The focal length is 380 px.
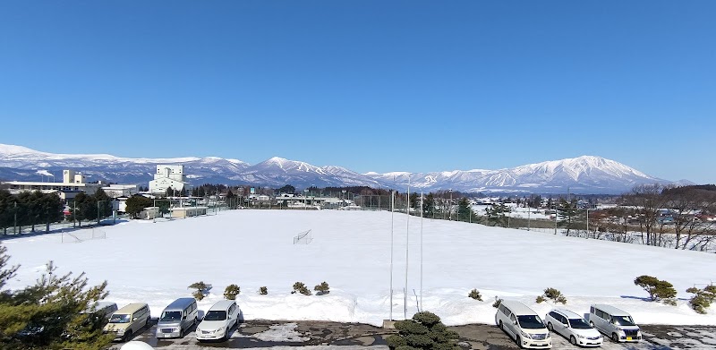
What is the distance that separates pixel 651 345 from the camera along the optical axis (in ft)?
41.6

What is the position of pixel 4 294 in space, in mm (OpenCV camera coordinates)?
(-5896, 2003, 6320)

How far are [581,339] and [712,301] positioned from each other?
356 inches

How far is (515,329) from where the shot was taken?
12719mm

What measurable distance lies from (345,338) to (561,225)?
40024 millimetres

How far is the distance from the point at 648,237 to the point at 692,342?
1351 inches

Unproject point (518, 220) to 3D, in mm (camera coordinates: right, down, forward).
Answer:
(20306, 5769, 47844)

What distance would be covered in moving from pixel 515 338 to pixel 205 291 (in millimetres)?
13547

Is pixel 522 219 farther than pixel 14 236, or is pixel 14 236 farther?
pixel 522 219

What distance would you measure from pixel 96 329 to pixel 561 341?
13.6 m

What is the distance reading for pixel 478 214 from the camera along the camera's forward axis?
55.6 m

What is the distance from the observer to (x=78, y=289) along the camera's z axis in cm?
678

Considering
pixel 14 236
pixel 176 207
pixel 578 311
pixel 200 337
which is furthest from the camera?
pixel 176 207

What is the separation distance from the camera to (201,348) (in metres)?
12.1

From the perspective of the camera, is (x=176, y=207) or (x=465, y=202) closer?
(x=465, y=202)

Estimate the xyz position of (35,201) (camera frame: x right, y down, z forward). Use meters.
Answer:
(-31.94, 2.66, 37.47)

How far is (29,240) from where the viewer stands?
3356cm

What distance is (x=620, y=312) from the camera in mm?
13570

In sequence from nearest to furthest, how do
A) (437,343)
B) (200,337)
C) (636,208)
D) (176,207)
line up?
(437,343) → (200,337) → (636,208) → (176,207)

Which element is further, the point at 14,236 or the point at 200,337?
the point at 14,236

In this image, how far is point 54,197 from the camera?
132 feet

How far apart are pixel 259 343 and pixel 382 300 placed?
21.3 feet

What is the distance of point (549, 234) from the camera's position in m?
38.8
